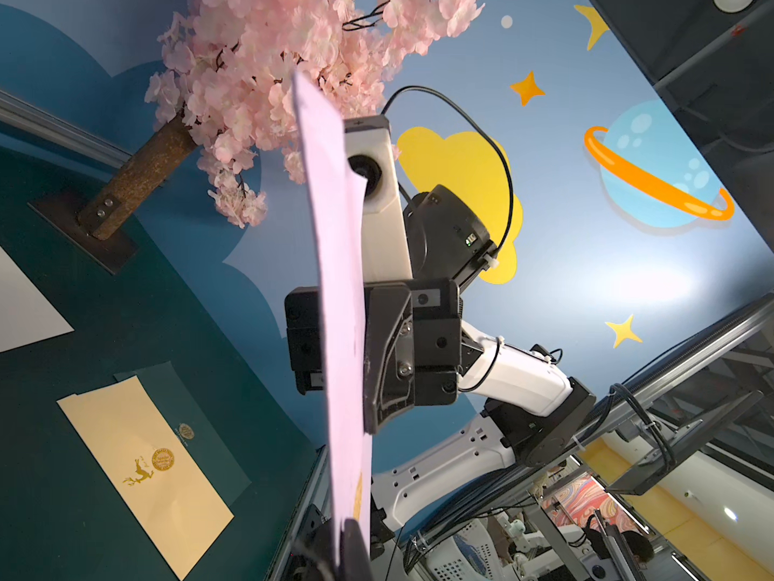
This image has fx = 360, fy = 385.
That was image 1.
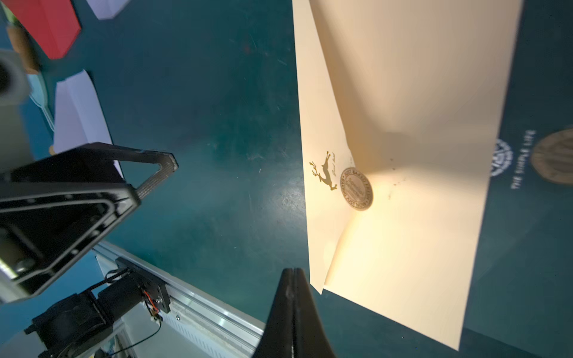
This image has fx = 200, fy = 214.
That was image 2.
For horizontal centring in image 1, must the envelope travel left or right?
right

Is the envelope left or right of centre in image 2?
right

